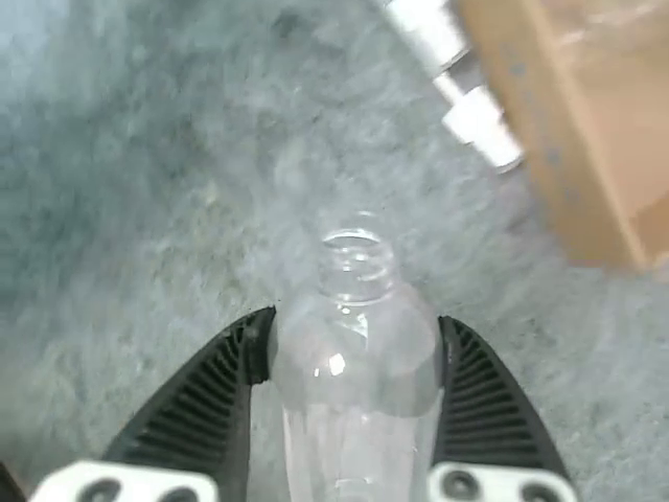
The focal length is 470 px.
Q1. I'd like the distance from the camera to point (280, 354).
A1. About 12 cm.

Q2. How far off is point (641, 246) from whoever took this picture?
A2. About 21 cm.

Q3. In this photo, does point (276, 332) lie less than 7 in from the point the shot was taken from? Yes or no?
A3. Yes.

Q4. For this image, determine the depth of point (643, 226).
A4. About 25 cm.

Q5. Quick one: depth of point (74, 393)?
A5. About 22 cm.

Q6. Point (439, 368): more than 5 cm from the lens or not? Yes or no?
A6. Yes.

